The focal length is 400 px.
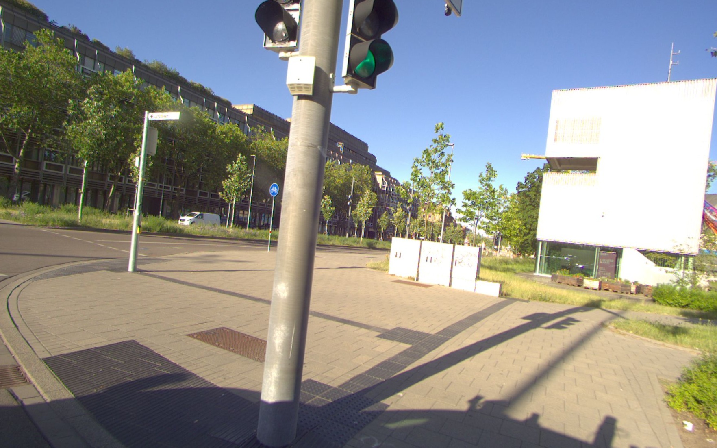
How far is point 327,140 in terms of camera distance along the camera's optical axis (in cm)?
280

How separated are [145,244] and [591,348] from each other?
16.0 meters

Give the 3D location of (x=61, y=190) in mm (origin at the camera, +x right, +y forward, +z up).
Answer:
(-41051, 55733, 4386)

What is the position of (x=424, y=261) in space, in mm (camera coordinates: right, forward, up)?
(2354, 14132, -1269)

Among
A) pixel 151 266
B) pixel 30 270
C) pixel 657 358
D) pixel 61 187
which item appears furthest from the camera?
pixel 61 187

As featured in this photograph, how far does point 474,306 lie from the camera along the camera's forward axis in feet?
32.2

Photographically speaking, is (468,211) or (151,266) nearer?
(151,266)

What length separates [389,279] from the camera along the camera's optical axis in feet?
44.9

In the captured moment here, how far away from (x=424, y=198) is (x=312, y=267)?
64.6ft

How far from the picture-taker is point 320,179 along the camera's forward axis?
2.74 meters

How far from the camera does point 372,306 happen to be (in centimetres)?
823

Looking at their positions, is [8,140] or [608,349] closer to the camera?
[608,349]

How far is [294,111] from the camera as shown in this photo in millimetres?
2784

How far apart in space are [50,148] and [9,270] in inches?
2069

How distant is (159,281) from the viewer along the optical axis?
8267 millimetres

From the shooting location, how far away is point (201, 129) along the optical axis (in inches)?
2078

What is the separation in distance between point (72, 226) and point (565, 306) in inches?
773

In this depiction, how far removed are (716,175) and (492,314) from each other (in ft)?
236

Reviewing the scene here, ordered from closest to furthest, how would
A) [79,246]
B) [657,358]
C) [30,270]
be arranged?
[657,358]
[30,270]
[79,246]

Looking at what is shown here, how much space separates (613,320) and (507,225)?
110 ft

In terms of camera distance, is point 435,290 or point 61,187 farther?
point 61,187

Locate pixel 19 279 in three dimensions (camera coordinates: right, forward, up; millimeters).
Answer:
(-5925, 7021, -939)

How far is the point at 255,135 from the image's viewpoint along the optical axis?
263 feet
